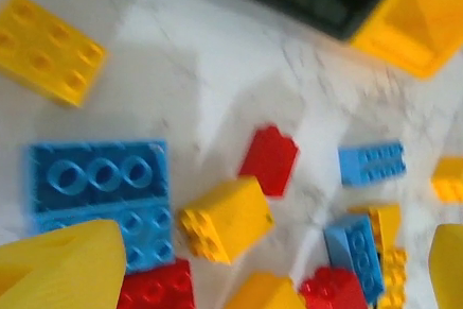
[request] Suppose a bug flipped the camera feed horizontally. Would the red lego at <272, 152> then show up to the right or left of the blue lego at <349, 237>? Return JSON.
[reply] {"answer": "right"}
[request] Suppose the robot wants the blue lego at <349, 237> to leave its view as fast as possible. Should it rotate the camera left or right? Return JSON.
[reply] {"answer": "left"}
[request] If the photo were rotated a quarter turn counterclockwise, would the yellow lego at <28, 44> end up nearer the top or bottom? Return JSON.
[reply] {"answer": "bottom"}
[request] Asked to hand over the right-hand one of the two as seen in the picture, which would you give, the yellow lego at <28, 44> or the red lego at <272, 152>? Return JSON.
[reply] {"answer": "the red lego"}
